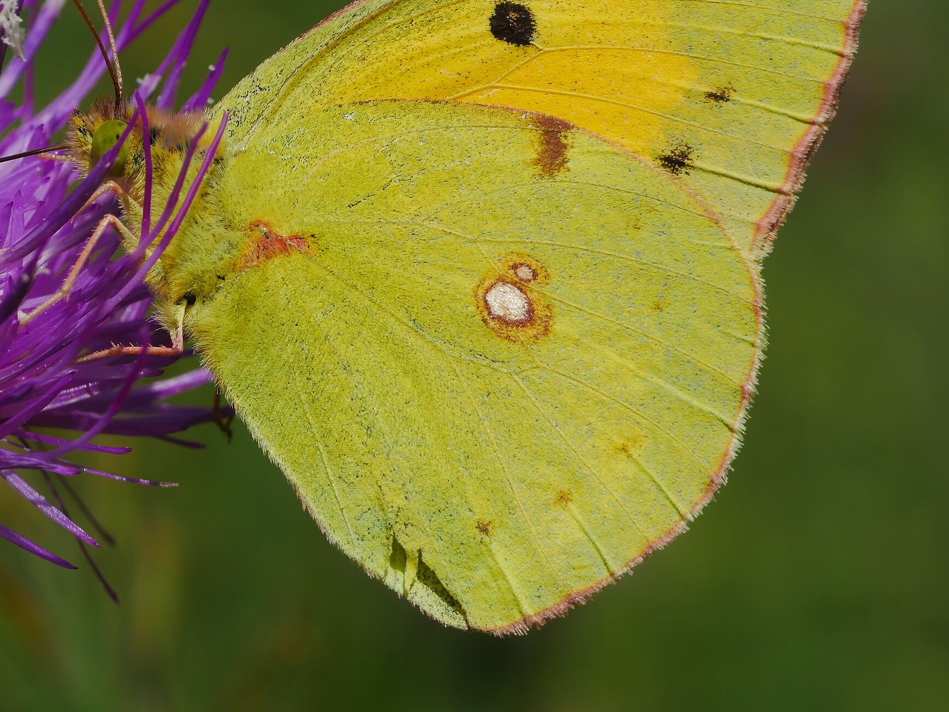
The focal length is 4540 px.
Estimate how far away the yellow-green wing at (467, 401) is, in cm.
16.6
